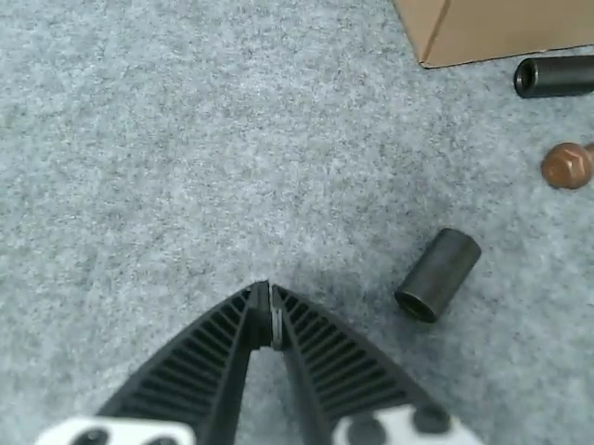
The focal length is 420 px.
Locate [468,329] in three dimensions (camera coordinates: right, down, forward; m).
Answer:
(0.067, 0.042, 0.163)

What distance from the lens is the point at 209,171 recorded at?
0.610 ft

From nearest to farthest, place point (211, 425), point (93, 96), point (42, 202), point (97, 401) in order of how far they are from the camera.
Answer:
1. point (211, 425)
2. point (97, 401)
3. point (42, 202)
4. point (93, 96)

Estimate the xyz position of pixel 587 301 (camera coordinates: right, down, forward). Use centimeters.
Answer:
(11.8, 3.2, 16.9)

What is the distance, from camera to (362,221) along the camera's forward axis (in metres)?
0.18

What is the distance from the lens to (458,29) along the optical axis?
0.19 m

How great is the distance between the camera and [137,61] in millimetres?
208

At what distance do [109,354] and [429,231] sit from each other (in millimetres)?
135

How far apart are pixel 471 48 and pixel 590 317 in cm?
13.4

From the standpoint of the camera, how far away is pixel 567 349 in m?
0.16

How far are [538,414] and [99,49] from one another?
0.823 feet

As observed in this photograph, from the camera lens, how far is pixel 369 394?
81 mm

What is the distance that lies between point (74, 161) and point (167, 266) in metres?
0.07

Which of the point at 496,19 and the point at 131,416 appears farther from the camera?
the point at 496,19

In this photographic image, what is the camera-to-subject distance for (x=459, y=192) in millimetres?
186

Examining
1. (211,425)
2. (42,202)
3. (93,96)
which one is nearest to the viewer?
(211,425)

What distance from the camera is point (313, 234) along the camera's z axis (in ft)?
0.58

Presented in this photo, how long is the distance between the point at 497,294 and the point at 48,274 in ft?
0.58

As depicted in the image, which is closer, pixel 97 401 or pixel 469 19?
pixel 97 401

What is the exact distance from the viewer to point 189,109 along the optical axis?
0.20m

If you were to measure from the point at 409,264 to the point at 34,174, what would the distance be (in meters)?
0.17

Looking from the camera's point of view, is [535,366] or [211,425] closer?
[211,425]

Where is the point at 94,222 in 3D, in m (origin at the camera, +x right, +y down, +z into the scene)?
(-0.084, 0.000, 0.175)
